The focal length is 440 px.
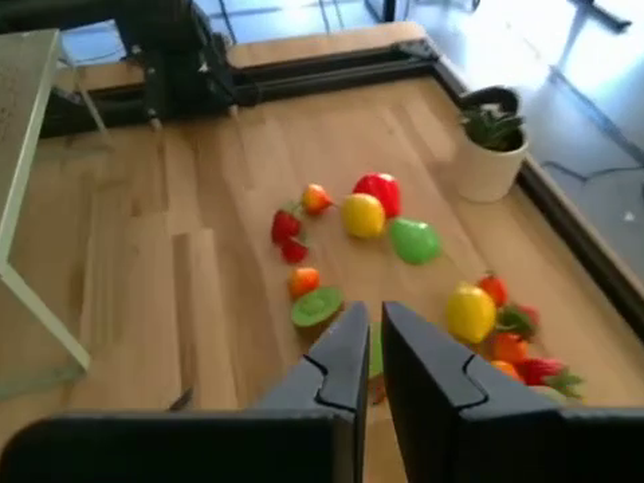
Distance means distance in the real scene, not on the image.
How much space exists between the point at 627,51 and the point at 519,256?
8.627 ft

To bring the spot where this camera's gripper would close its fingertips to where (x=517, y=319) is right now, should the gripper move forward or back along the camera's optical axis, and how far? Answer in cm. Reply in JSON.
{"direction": "forward", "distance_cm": 26.4}

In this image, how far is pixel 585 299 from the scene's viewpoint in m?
0.41

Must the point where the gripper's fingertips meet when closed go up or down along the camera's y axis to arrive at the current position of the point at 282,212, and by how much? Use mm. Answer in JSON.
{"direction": "up", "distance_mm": 49}

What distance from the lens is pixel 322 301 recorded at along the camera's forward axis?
385 millimetres

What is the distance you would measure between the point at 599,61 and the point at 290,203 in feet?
8.31

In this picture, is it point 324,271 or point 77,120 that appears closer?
point 324,271

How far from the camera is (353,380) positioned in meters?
0.07

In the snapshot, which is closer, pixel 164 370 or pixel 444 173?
pixel 164 370

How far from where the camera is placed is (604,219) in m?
1.57

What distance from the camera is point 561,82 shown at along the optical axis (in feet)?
7.08

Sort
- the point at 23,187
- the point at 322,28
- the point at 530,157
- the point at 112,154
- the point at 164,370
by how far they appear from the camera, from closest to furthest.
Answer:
the point at 23,187 < the point at 164,370 < the point at 530,157 < the point at 112,154 < the point at 322,28

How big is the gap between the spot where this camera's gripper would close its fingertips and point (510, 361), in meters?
0.30

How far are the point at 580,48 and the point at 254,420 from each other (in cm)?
295.3

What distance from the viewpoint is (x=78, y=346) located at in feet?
1.23

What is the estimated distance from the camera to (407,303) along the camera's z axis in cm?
41.7

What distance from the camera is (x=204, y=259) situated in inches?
18.04

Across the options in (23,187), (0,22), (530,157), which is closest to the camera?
(23,187)

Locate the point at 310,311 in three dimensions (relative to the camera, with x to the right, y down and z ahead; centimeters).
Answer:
(-0.9, 6.1, 37.9)

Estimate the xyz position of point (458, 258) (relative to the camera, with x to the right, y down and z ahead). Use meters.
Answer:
(0.143, 0.018, 0.450)

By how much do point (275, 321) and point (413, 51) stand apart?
0.50m

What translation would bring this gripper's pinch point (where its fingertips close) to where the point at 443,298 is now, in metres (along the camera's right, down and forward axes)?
(0.104, 0.037, 0.311)

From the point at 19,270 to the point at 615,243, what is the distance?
1.72 meters

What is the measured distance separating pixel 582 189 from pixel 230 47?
152.5 cm

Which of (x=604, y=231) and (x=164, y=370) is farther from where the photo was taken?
(x=604, y=231)

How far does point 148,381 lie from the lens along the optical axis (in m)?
0.38

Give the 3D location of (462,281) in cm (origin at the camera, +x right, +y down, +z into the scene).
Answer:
(14.1, 4.0, 43.1)
